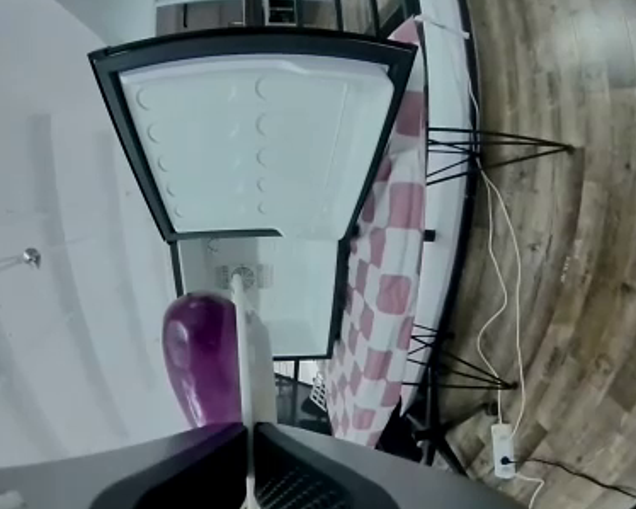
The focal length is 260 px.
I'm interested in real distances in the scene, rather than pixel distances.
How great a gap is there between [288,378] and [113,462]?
4.073 feet

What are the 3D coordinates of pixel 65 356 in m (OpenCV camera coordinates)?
(-3.124, 1.170, 2.053)

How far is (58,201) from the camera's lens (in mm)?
2311

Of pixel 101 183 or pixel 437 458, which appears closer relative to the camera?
pixel 437 458

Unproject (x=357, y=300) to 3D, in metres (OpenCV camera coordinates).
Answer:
(0.109, 0.121, 0.694)

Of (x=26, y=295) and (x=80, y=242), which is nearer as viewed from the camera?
(x=26, y=295)

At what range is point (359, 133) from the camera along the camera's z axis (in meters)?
0.447

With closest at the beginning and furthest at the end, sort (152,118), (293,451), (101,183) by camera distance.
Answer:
1. (293,451)
2. (152,118)
3. (101,183)

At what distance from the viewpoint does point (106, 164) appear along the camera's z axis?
321.4cm

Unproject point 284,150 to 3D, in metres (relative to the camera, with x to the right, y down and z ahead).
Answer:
(-0.055, -0.192, 0.468)

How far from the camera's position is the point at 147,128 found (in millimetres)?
371

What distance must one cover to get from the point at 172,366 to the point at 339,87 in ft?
1.427

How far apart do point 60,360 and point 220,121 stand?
11.938 ft

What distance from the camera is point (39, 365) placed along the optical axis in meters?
1.643

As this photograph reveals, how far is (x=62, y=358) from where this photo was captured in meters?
1.990

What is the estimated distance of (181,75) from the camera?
1.064 feet

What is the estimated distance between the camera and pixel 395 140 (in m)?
0.506

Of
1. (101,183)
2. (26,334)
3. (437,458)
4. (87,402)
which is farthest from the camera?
(101,183)

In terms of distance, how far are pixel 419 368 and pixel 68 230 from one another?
4144 mm

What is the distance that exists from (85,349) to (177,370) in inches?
157.11

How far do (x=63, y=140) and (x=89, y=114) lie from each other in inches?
19.74

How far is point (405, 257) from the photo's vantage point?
54.4 centimetres
